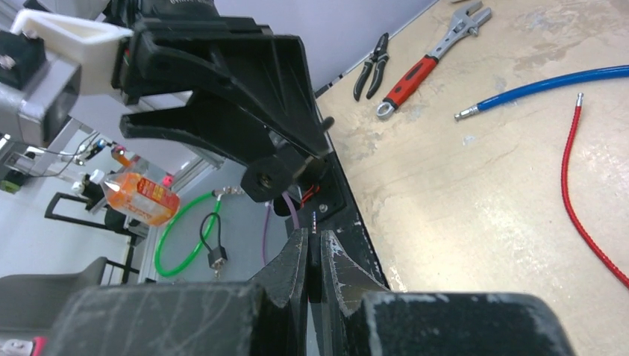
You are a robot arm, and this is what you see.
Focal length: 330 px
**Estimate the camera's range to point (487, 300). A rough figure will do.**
32 millimetres.

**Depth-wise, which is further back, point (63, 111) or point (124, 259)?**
Point (124, 259).

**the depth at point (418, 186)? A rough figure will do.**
441 millimetres.

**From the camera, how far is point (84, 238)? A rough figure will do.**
2594 millimetres.

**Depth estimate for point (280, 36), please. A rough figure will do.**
206 millimetres.

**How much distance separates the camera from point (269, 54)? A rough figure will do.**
206 millimetres.

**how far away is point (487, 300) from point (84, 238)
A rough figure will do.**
3200 millimetres.

